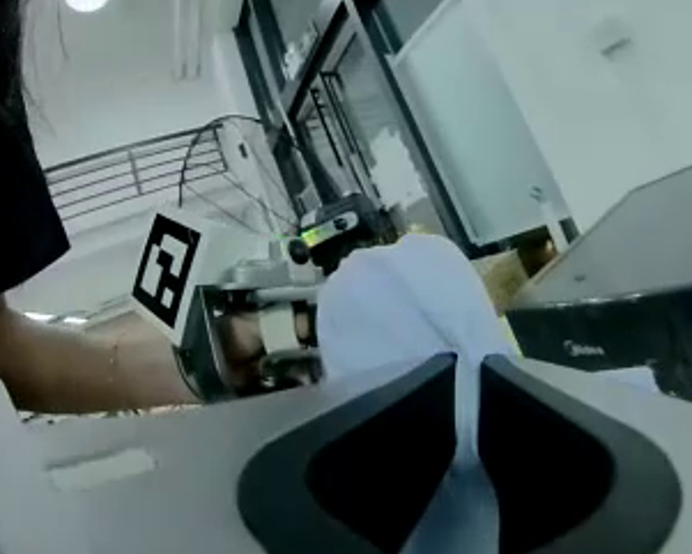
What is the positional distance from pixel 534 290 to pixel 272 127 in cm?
403.2

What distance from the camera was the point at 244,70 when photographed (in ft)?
13.17

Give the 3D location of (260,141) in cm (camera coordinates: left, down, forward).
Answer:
(106.9, -154.2, 406.5)

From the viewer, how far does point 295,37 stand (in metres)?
2.89

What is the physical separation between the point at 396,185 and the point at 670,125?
1800 mm

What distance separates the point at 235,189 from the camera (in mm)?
5040

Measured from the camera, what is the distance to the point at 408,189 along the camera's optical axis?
2169 millimetres

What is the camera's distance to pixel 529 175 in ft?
4.44

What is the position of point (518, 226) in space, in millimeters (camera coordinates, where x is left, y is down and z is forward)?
(-836, -229, 1555)

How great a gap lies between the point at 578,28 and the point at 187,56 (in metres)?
5.29

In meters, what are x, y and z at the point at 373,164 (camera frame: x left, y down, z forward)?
(-0.171, -0.796, 2.423)

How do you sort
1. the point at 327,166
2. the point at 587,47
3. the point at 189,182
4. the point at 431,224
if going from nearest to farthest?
the point at 587,47 → the point at 431,224 → the point at 327,166 → the point at 189,182

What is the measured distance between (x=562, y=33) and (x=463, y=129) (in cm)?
89.6

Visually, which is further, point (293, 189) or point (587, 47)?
point (293, 189)

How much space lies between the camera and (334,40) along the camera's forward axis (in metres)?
2.17

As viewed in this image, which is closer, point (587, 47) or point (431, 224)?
point (587, 47)

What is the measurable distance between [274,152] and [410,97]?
2.58m

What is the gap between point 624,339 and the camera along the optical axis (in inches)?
9.16

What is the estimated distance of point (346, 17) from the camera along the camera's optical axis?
194.7 centimetres

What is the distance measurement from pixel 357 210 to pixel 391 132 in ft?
4.79

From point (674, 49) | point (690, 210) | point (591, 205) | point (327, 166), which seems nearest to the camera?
point (690, 210)

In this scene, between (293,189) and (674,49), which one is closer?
(674,49)

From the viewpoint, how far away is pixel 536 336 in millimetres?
337
